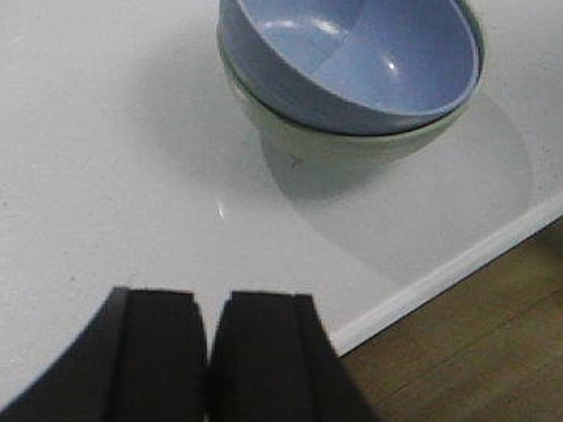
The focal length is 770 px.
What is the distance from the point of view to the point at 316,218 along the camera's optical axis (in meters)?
0.392

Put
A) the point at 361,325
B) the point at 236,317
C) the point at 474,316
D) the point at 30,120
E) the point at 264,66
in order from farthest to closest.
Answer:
the point at 474,316, the point at 30,120, the point at 361,325, the point at 264,66, the point at 236,317

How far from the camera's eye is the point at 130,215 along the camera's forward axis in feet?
1.261

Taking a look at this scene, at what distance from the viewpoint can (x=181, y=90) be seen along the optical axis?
1.410 feet

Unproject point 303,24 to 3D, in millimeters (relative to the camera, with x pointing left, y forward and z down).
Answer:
(-12, 433, -106)

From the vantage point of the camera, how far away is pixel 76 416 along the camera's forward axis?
8.1 centimetres

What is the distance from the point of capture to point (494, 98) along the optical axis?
44.6cm

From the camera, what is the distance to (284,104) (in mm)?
346

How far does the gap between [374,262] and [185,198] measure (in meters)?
0.099

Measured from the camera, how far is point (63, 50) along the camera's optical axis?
438 millimetres

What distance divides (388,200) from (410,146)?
0.145 feet

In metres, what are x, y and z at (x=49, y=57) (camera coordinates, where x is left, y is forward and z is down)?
(0.135, 0.435, -0.089)

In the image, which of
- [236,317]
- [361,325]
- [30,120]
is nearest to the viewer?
[236,317]

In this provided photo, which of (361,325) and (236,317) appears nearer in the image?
(236,317)

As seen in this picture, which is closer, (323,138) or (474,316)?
(323,138)

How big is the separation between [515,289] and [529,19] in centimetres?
82.0

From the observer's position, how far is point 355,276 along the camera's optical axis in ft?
1.241

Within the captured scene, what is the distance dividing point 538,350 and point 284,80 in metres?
0.968

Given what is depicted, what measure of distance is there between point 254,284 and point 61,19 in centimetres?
20.8

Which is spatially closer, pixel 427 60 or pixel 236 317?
pixel 236 317

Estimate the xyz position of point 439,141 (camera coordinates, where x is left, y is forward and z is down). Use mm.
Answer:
(-85, 425, -38)

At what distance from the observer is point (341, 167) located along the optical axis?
411 mm

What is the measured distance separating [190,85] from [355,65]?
0.306 feet
